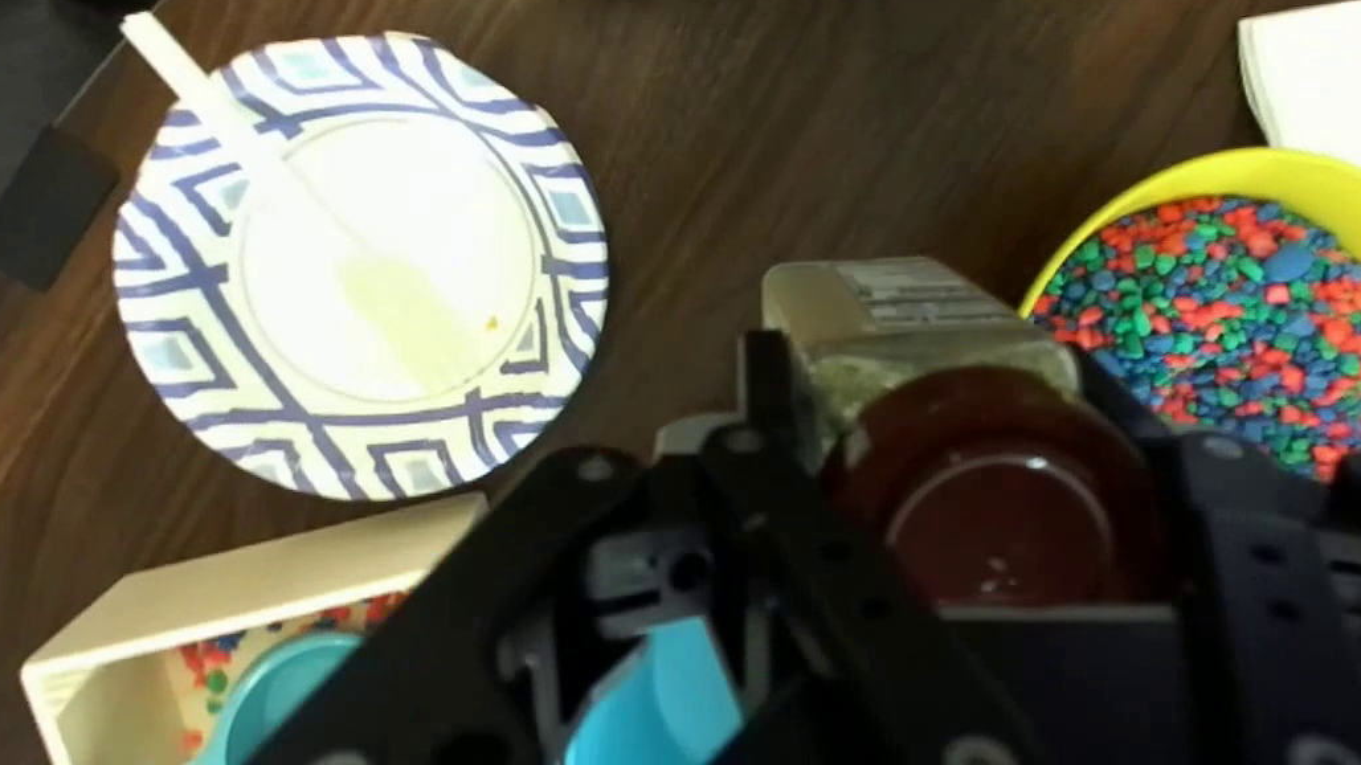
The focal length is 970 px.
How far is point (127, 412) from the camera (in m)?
0.345
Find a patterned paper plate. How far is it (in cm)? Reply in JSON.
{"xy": [436, 158], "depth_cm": 33.6}
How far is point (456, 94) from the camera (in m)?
0.305
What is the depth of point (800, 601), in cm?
9.0
